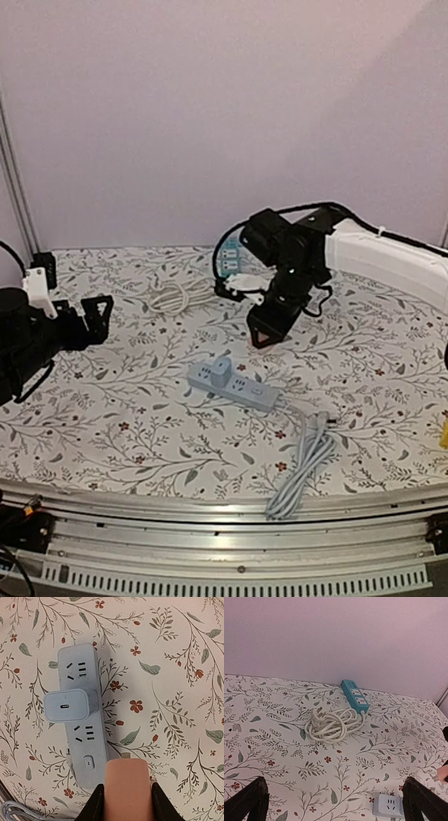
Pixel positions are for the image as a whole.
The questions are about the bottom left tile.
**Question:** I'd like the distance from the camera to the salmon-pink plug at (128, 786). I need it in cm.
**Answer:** 7.7 centimeters.

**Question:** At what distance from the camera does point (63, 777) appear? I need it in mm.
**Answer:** 217 millimeters.

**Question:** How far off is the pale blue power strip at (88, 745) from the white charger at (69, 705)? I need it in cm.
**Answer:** 6.5 centimeters.

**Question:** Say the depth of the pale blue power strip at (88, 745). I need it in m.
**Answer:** 0.177 meters.

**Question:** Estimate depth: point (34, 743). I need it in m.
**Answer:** 0.215 meters.

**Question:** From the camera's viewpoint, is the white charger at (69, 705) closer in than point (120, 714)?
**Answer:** Yep.

